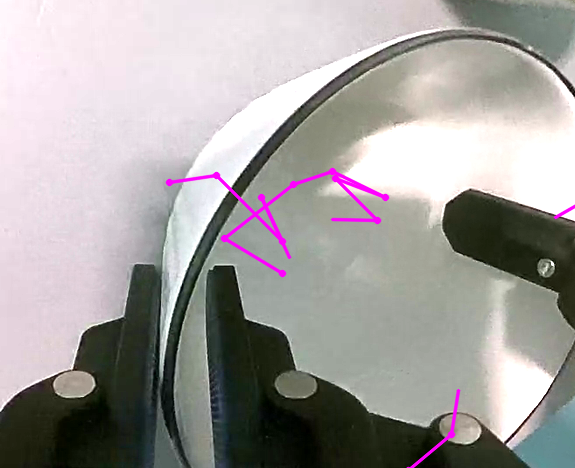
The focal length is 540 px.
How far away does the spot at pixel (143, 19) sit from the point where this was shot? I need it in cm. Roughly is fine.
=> 18 cm
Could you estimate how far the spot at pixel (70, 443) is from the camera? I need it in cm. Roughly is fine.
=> 7 cm
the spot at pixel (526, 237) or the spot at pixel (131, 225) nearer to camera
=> the spot at pixel (526, 237)
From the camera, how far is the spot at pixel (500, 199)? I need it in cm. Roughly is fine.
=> 14 cm
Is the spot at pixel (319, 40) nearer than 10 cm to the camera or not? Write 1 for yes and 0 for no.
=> 0
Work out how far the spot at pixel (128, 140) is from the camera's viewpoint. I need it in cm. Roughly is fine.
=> 18 cm
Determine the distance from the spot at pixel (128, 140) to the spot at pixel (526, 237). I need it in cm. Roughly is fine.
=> 13 cm
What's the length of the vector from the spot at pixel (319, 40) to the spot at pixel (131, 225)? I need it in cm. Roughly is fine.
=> 10 cm
